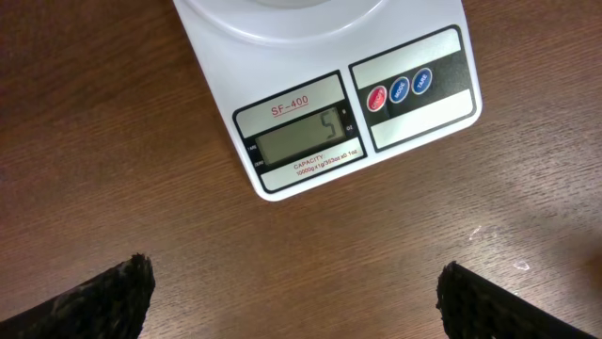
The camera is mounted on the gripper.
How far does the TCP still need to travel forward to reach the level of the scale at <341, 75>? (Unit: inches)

4.5 inches.

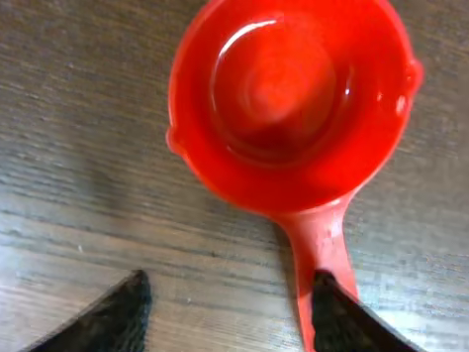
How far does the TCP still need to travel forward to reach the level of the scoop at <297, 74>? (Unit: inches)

1.4 inches.

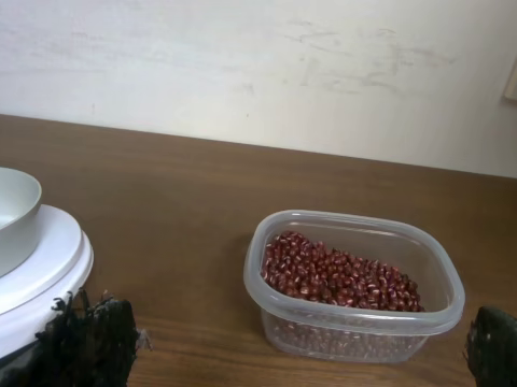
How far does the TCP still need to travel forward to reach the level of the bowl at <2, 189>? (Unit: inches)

7.7 inches.

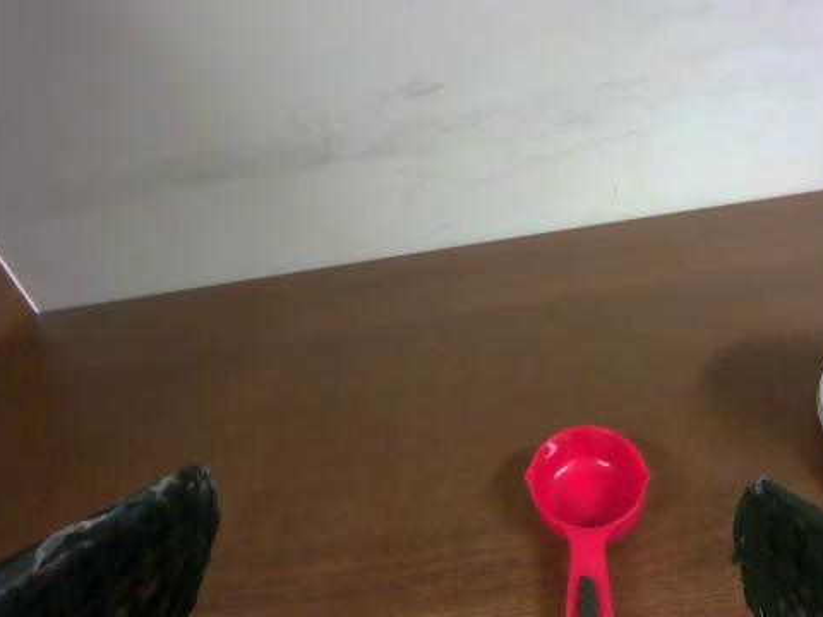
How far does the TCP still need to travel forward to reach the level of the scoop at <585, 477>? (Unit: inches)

6.4 inches.

